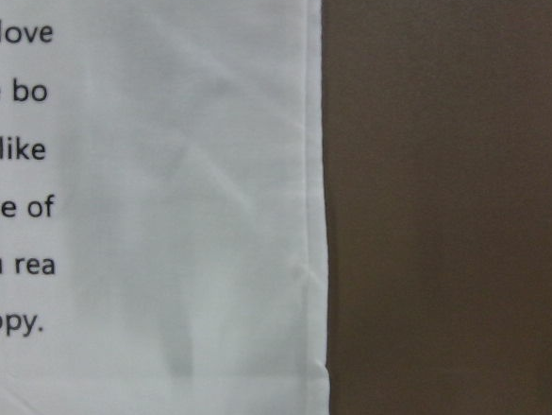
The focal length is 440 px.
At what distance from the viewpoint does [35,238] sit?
174mm

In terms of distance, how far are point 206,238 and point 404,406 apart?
0.323 ft

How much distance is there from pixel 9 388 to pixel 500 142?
21.3 cm

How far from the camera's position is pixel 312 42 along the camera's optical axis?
161 millimetres

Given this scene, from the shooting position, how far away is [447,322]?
16.0 cm

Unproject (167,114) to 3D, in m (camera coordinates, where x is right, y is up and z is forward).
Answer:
(-0.041, 0.035, 0.168)

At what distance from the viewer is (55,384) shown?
6.90 inches

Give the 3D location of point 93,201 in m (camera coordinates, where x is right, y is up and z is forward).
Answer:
(-0.071, 0.002, 0.171)

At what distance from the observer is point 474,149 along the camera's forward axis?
0.517 ft

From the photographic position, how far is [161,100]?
0.168 metres

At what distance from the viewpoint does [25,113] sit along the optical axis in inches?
6.81

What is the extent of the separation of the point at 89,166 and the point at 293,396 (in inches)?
4.67

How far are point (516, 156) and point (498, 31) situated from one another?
45mm

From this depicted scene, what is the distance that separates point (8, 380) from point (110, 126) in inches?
4.34

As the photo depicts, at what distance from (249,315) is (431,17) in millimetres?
129

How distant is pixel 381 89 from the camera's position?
160 mm

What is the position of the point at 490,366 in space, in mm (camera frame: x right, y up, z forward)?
(79, -59, 159)

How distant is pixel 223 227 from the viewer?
167 mm
